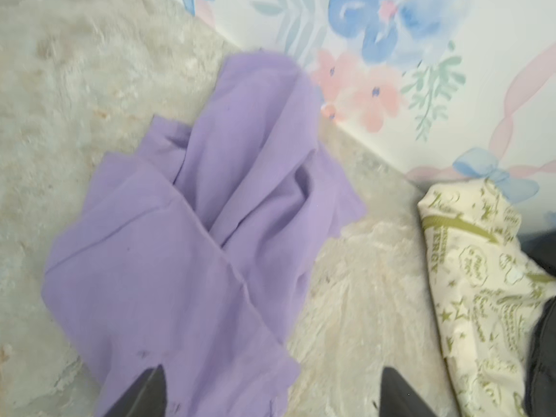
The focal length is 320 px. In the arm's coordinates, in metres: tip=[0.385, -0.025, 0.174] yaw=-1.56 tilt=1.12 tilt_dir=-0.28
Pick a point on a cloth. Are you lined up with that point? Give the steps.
Cloth: pixel (190, 242)
Spot straight below the gripper: (140, 411)
Gap right in the image ≈ 0.001 m
Gap up in the image ≈ 0.087 m
Image right, in the arm's axes = (cos(yaw), sin(yaw)) = (cos(-1.56), sin(-1.56)) = (0.011, -1.000)
Image up, in the arm's axes = (-sin(yaw), cos(yaw)) = (1.000, 0.011)
Move = gap right * image right + gap up * image up = 0.001 * (0.011, -1.000) + 0.087 * (1.000, 0.011) = (0.087, 0.000) m
Goal = tip + move = (0.385, -0.025) + (0.087, 0.000) = (0.472, -0.025) m
Length of the move = sqrt(0.087^2 + 0.000^2) = 0.087 m
Lined up (within 0.02 m)? 0.087 >= 0.02, so no
